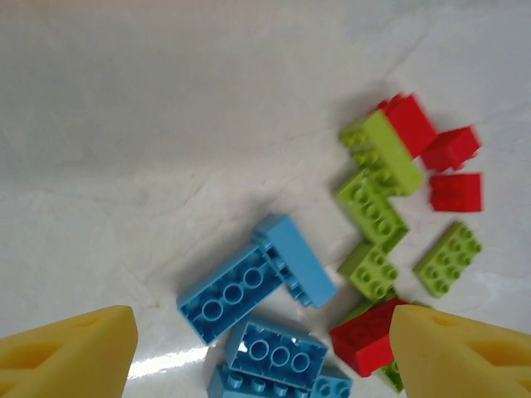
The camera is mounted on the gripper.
Question: If the photo were cut vertically halfway between the long blue brick at (x=229, y=292) and the lime brick at (x=452, y=253), would the long blue brick at (x=229, y=292) be on the left or right piece?
Answer: Left

Question: In image pixel coordinates, with x growing rightward, does the long blue brick at (x=229, y=292) have a larger x value than the lime brick at (x=452, y=253)?
Answer: No

